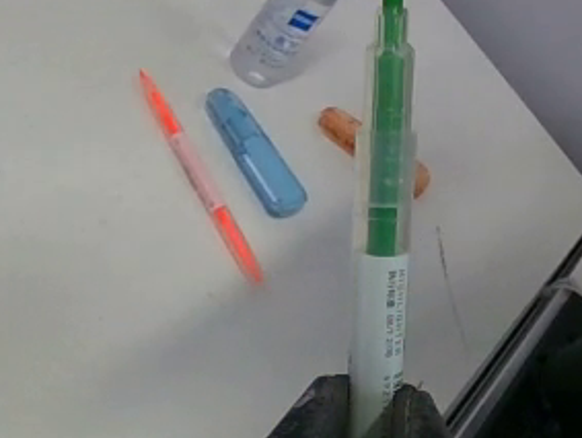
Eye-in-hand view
Question: Depth estimate for pixel (3, 362), please.
Answer: That's 34.9 cm.

Question: At what distance from the camera does pixel (177, 383) appear?
Answer: Close to 38.4 cm.

Question: What's the camera's distance to pixel (11, 64)?
Answer: Somewhere near 43.5 cm.

Question: is pixel (202, 241) further away than 30 cm from cam
Answer: yes

